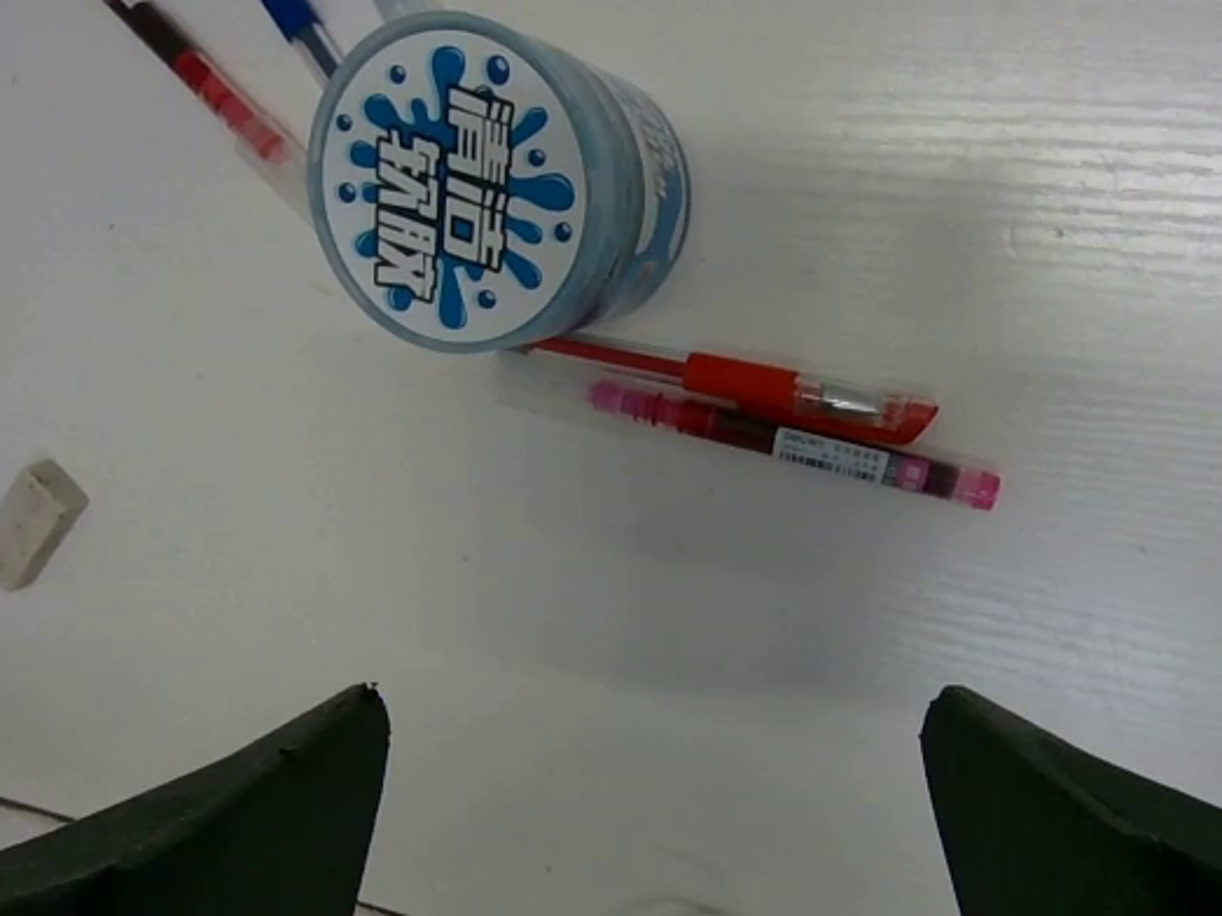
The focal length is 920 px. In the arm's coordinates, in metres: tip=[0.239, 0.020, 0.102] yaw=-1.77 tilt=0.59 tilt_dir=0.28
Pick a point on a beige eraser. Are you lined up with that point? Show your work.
Beige eraser: at (43, 501)
Going straight down, the gripper lands at: (783, 515)
Error right in the picture ~ -0.258 m
Error up in the picture ~ -0.011 m
Picture right, in the arm's axes = (cos(yaw), sin(yaw)) = (cos(-1.77), sin(-1.77)) = (-0.198, -0.980)
Picture up, in the arm's axes = (-sin(yaw), cos(yaw)) = (0.980, -0.198)
Move = error right * picture right + error up * picture up = -0.258 * (-0.198, -0.980) + (-0.011) * (0.980, -0.198) = (0.040, 0.255) m
New position = tip + move = (0.239, 0.020) + (0.040, 0.255) = (0.279, 0.275) m
Length of the move = sqrt(0.040**2 + 0.255**2) = 0.258 m
Lined up (within 0.02 m)? 0.258 >= 0.02, so no
